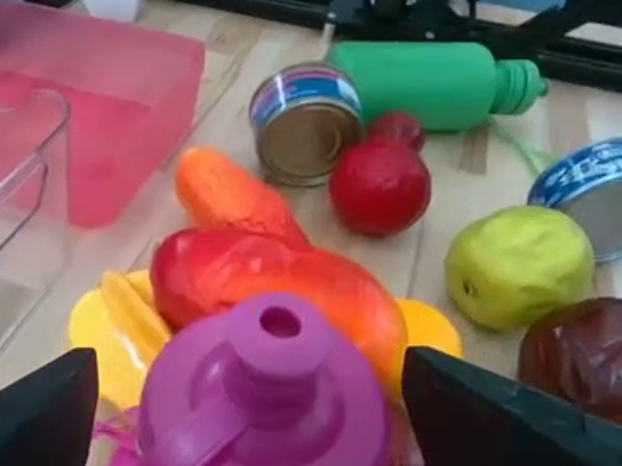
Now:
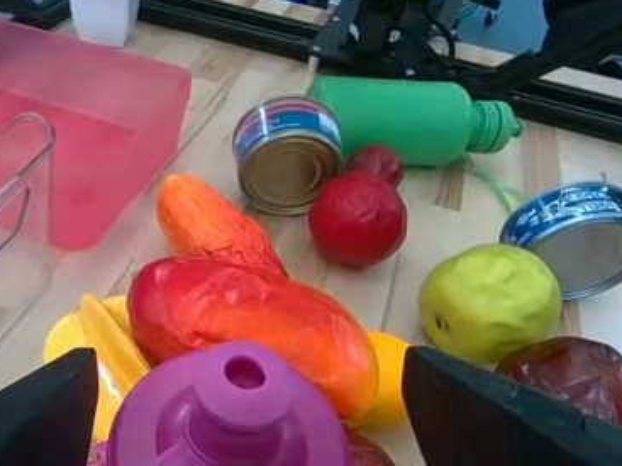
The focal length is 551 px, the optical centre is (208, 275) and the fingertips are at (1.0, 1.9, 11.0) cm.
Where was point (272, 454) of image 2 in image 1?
[308, 408]
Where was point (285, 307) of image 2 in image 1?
[310, 273]
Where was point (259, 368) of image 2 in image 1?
[295, 317]
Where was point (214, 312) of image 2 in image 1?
[238, 281]
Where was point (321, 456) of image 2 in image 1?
[358, 411]
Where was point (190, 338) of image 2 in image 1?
[215, 307]
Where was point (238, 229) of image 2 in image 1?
[258, 200]
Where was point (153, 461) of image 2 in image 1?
[189, 417]
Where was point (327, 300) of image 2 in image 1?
[353, 266]
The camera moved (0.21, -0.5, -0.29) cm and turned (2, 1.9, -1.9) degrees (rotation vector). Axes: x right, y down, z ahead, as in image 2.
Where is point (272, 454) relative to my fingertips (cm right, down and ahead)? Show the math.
Match in image 1: (308, 408)
Lens distortion: small
With the camera's turn undone = (308, 408) rotated by (-2, -1.9, 1.9) degrees = (285, 431)
Shift in y = 431 - 454 = -23 px
Pixels from centre = 431 - 275 = 156 px
Depth = (focal length × move down - pixels from centre × move ahead) / shift = (551 × (-0.5) - 156 × (-0.29)) / (-23) = (-275.5 - (-45.24)) / (-23) = -230.26 / (-23) = 10.0 cm
Right of the camera = (x - centre x) × depth / focal length = (272 - 208) × 10.0 / 551 = 1.2 cm
Down from the camera = (y - centre y) × depth / focal length = (454 - 275) × 10.0 / 551 = 3.2 cm
From the fingertips = (right, down, depth) - fingertips = (1.2, 3.2, 10.0) - (1.0, 1.9, 11.0) = (0.2, 1.3, -1.0) cm
Would closing now pinch that exact spot? yes
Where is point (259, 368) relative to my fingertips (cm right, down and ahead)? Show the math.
Match in image 1: (295, 317)
Lens distortion: small
With the camera's turn undone = (295, 317) rotated by (-2, -1.9, 1.9) degrees = (275, 339)
Shift in y = 339 - 368 = -29 px
Pixels from centre = 339 - 275 = 64 px
Depth = (focal length × move down - pixels from centre × move ahead) / shift = (551 × (-0.5) - 64 × (-0.29)) / (-29) = (-275.5 - (-18.56)) / (-29) = -256.94 / (-29) = 8.9 cm
Right of the camera = (x - centre x) × depth / focal length = (259 - 208) × 8.9 / 551 = 0.8 cm
Down from the camera = (y - centre y) × depth / focal length = (368 - 275) × 8.9 / 551 = 1.5 cm
From the fingertips = (right, down, depth) - fingertips = (0.8, 1.5, 8.9) - (1.0, 1.9, 11.0) = (-0.2, -0.4, -2.1) cm
Would closing now pinch that exact spot? maybe
